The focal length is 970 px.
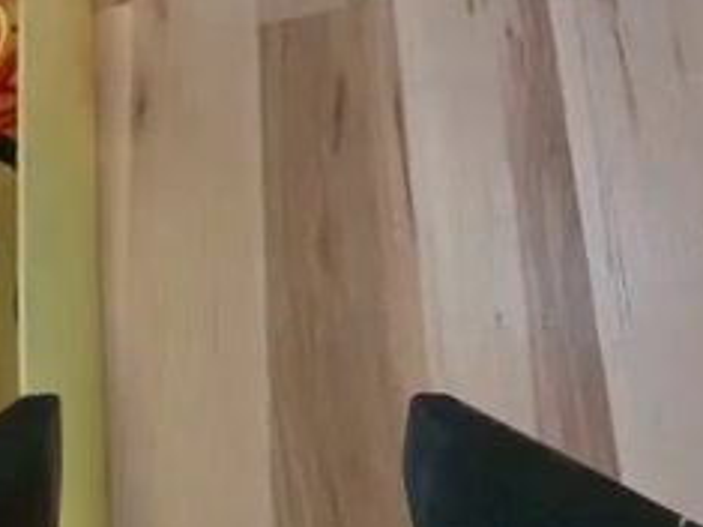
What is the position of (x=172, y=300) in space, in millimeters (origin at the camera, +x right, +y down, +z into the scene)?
(-55, 11, 292)

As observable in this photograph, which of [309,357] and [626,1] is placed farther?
[626,1]

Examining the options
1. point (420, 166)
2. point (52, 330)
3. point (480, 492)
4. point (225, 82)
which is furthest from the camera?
point (225, 82)

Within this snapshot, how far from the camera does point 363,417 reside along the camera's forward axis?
27.2 centimetres

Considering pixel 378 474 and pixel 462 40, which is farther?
pixel 462 40

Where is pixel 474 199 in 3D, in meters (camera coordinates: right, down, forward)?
(0.033, -0.018, 0.289)

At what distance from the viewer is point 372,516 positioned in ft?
0.861

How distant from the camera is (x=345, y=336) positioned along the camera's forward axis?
28.0cm

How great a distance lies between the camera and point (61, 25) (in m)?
0.297

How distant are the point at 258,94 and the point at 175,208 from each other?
46mm

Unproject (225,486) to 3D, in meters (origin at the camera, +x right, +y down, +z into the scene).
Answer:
(-0.036, 0.063, 0.270)

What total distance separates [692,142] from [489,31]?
0.066 meters

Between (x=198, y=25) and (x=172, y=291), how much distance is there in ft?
0.310

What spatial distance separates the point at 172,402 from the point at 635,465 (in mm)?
125

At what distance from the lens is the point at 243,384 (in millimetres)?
280

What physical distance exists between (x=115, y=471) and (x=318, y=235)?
9.2 centimetres

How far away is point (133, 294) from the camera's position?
29.5cm

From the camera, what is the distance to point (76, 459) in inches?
9.99

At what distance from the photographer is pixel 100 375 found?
28.2 cm

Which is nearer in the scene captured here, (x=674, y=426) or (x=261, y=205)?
(x=674, y=426)

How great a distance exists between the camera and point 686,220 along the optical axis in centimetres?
27.7

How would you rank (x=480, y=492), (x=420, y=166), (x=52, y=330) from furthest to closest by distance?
(x=420, y=166) → (x=52, y=330) → (x=480, y=492)

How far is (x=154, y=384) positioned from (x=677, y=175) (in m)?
0.156
